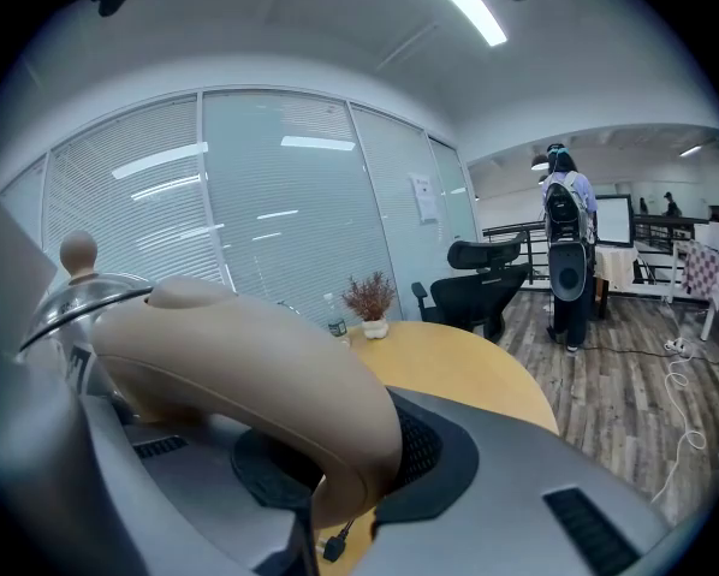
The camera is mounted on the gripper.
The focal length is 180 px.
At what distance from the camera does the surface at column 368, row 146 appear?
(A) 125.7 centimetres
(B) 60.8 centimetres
(A)
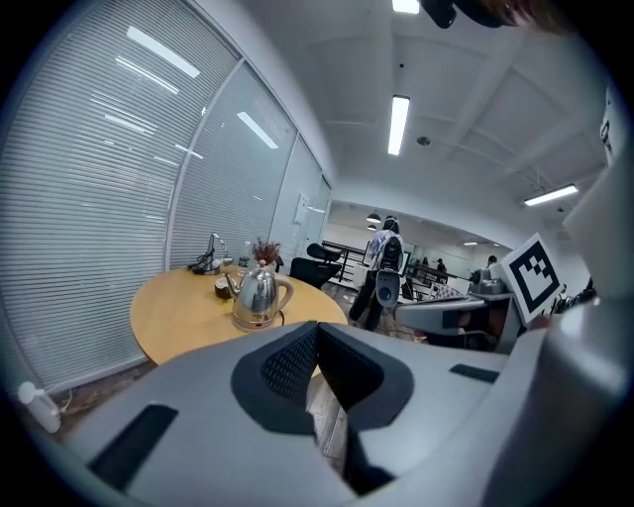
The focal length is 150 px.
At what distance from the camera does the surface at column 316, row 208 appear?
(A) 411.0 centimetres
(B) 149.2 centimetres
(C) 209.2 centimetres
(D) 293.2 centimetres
(D)
